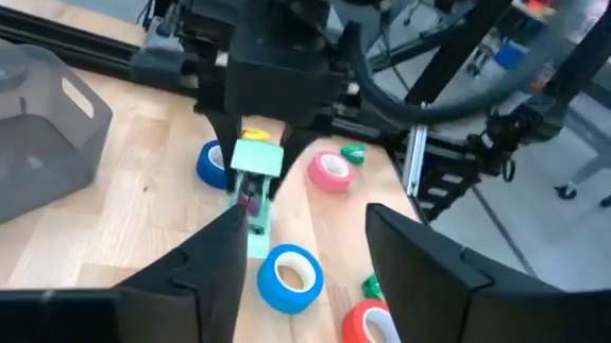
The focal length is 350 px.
Considering only the red tape roll at (371, 310) and the pink tape roll at (331, 171), is the pink tape roll at (331, 171) in the foreground or the background? Return JSON.
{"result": "the background"}
To touch the blue tape roll at (288, 299), would the camera have to travel farther than the pink tape roll at (331, 171) is from it? Return JSON.
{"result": "no"}
